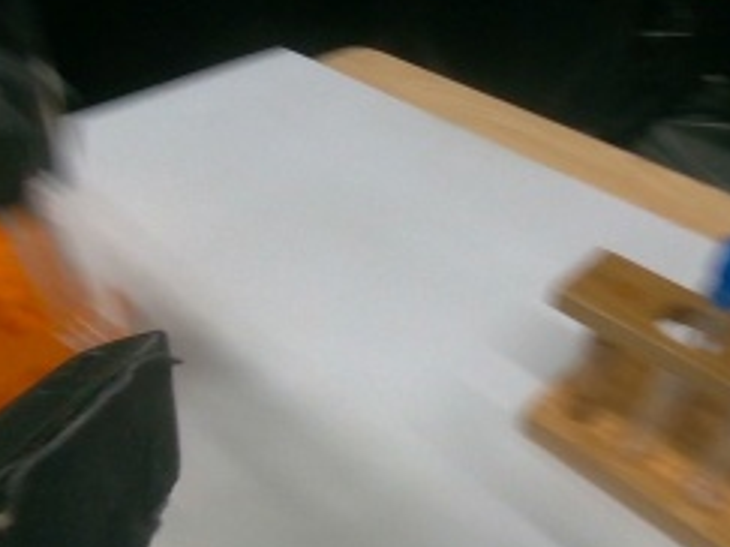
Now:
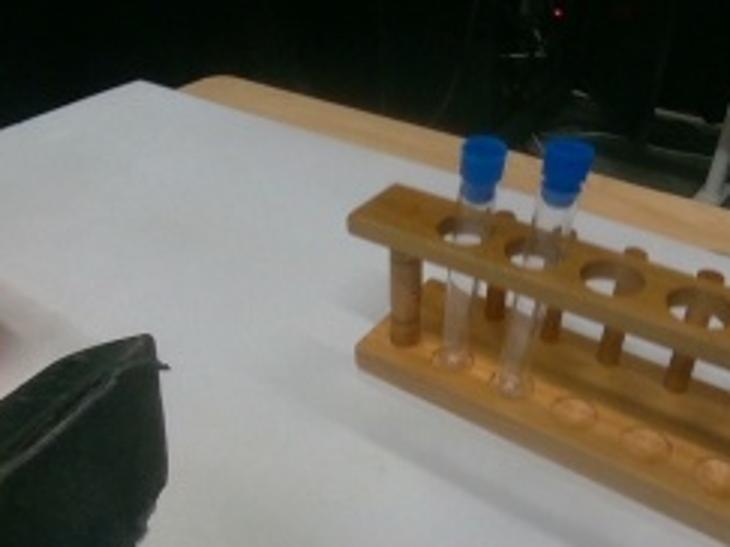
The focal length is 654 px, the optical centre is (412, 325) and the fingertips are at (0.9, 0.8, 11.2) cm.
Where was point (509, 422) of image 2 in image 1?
[692, 533]
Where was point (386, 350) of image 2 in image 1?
[557, 421]
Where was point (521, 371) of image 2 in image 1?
[724, 484]
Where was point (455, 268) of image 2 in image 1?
[670, 367]
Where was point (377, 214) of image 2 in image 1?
[586, 291]
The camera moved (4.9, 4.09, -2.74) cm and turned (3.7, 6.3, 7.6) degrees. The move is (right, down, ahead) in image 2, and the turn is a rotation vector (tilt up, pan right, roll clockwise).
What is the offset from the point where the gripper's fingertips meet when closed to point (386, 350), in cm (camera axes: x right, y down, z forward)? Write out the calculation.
In image 1: (557, 421)
Lens distortion: small
Without the rotation = (557, 421) rotated by (-3.7, -6.3, -7.6) degrees = (498, 447)
Shift in x = 498 - 386 = 112 px
Pixels from centre = 498 - 412 = 86 px
Depth = (focal length * move right - pixels from centre * move ahead) / shift = (654 * 4.9 - 86 * (-2.74)) / 112 = (3204.6 - (-235.64)) / 112 = 3440.24 / 112 = 30.7 cm
Right of the camera = (x - centre x) * depth / focal length = (386 - 412) * 30.7 / 654 = -1.2 cm
Down from the camera = (y - centre y) * depth / focal length = (350 - 325) * 30.7 / 654 = 1.2 cm
Offset = (right, down, depth) - fingertips = (-1.2, 1.2, 30.7) - (0.9, 0.8, 11.2) = (-2.1, 0.4, 19.5) cm
If I closed now, would that point be between the fingertips? no
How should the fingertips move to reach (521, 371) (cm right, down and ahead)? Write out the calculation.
In image 1: (724, 484)
Lens distortion: small
Without the rotation = (724, 484) rotated by (-3.7, -6.3, -7.6) degrees = (664, 484)
Shift in x = 664 - 521 = 143 px
Pixels from centre = 664 - 412 = 252 px
Depth = (focal length * move right - pixels from centre * move ahead) / shift = (654 * 4.9 - 252 * (-2.74)) / 143 = (3204.6 - (-690.48)) / 143 = 3895.08 / 143 = 27.2 cm
Right of the camera = (x - centre x) * depth / focal length = (521 - 412) * 27.2 / 654 = 4.5 cm
Down from the camera = (y - centre y) * depth / focal length = (371 - 325) * 27.2 / 654 = 1.9 cm
Offset = (right, down, depth) - fingertips = (4.5, 1.9, 27.2) - (0.9, 0.8, 11.2) = (3.6, 1.1, 16.0) cm
If I closed now, would that point be between the fingertips? no
